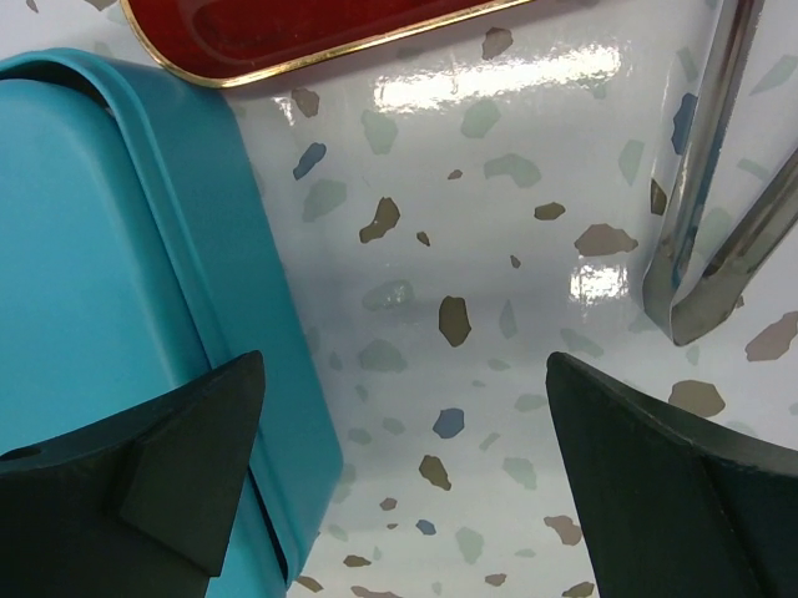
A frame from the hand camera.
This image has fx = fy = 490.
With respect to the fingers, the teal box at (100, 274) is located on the left.
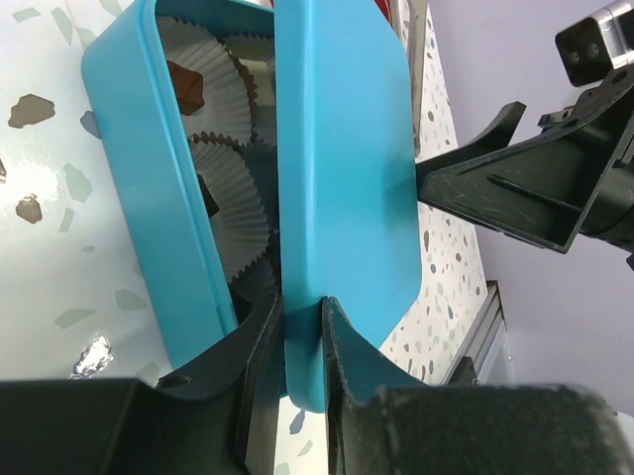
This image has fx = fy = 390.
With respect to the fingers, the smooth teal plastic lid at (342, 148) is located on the right.
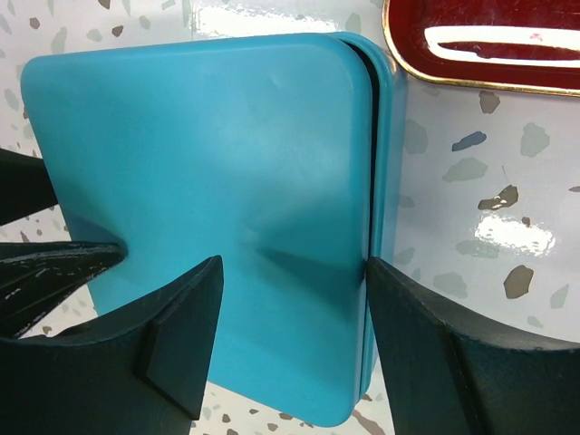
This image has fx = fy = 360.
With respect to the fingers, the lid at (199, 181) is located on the left.
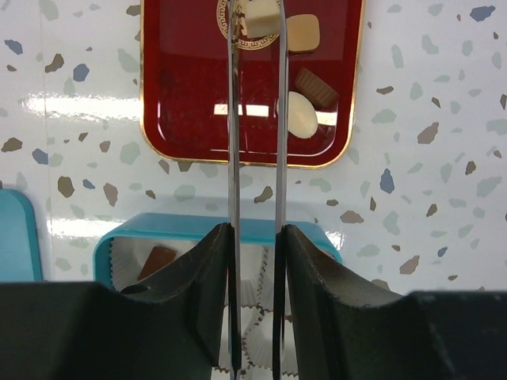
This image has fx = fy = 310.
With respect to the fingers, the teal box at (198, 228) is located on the left.
